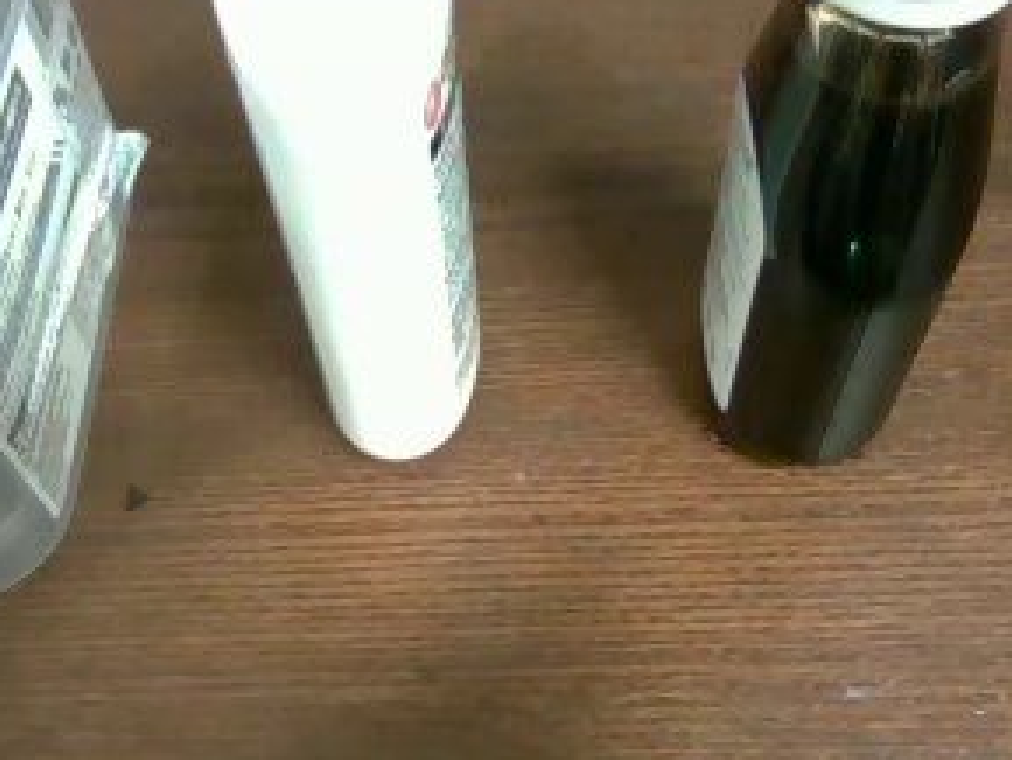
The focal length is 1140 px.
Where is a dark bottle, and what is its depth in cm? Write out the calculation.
Location: (870, 82)
Edges: (740, 97), (985, 168)
Size in the image = sqrt((985 - 740)^2 + (168 - 97)^2) = 255 px
True size: about 3.5 cm
Distance = focal length * true size / size in the image = 1140 * 3.5 / 255 = 15.6 cm
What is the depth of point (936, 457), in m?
0.210
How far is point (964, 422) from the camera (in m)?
0.214
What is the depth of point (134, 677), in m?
0.198
